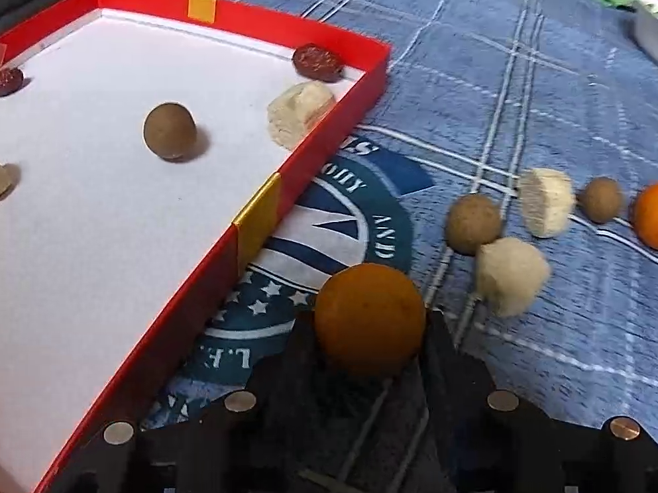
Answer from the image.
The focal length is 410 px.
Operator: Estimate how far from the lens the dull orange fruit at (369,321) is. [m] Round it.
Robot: 0.11 metres
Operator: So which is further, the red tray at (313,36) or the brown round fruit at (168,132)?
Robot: the red tray
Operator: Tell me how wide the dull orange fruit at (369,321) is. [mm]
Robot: 31 millimetres
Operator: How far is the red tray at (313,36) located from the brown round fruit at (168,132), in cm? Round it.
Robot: 11 centimetres
